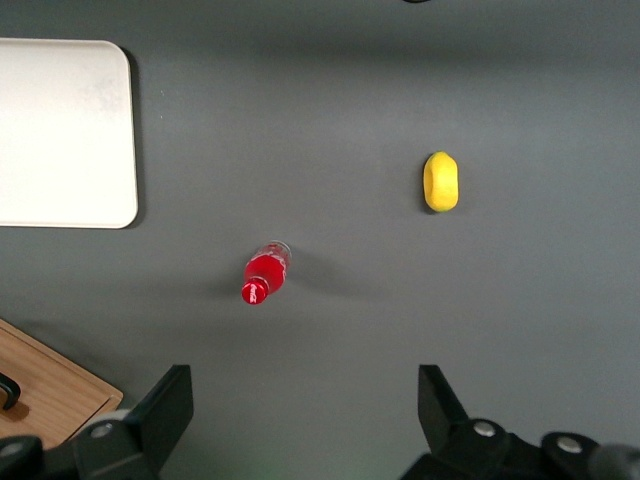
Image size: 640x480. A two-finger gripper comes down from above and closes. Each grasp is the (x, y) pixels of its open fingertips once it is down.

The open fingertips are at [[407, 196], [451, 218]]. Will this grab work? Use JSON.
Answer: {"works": false, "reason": "slips"}

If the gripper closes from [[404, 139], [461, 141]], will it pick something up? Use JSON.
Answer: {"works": false, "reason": "misses"}

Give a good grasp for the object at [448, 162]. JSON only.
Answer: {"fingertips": [[418, 181], [459, 181]]}

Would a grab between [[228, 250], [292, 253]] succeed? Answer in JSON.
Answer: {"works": false, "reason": "misses"}

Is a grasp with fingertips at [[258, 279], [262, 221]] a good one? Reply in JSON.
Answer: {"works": false, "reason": "finger_hits_object"}

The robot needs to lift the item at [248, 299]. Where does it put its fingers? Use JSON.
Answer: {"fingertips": [[242, 272], [278, 293]]}

